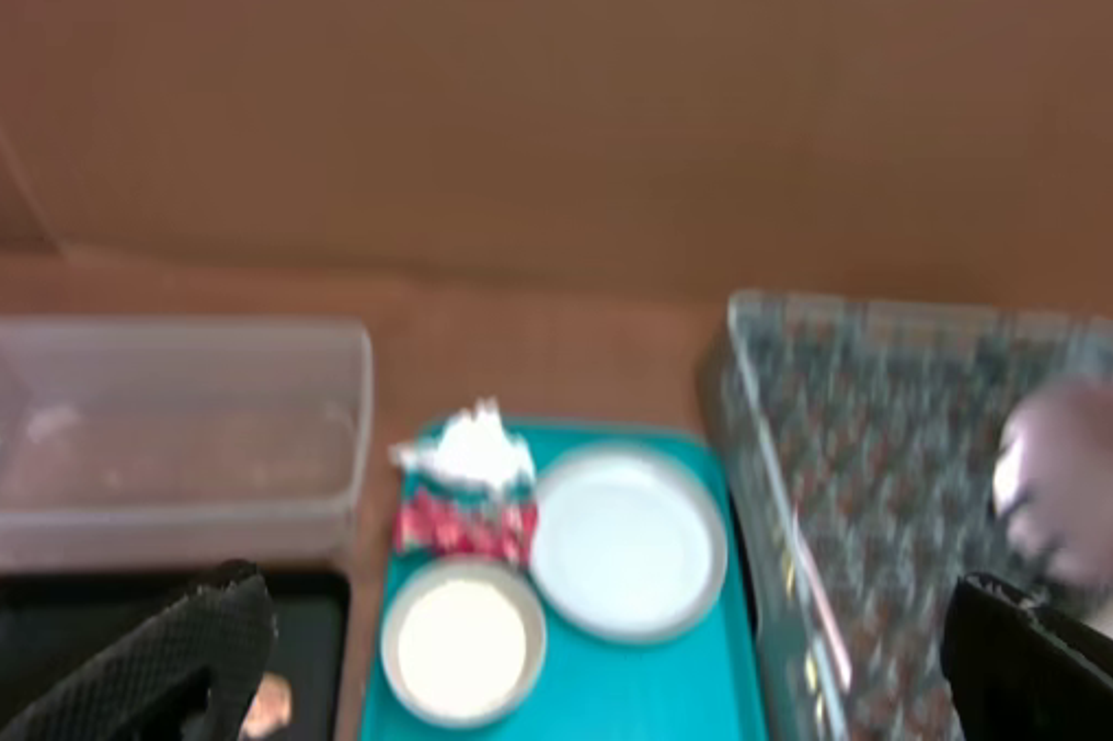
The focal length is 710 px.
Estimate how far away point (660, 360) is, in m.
0.82
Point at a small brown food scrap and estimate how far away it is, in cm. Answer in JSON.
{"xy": [272, 707], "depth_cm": 50.1}
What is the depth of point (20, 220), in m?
0.76
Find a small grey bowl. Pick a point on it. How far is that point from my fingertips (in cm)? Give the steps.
Where the fingertips would meet: pixel (601, 600), depth ≈ 9.5 cm
Small grey bowl: pixel (478, 568), depth ≈ 57.6 cm
Ahead = object depth − fingertip depth = 57.6 − 9.5 = 48.1 cm
Right of the fingertips ≈ -10.5 cm
Down from the fingertips ≈ 14.5 cm
Total distance = √(ahead² + right² + down²) = √(48.1² + (-10.5)² + 14.5²) = 51.3 cm
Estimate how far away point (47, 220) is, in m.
0.76
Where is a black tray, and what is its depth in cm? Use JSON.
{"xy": [16, 619], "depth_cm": 52.0}
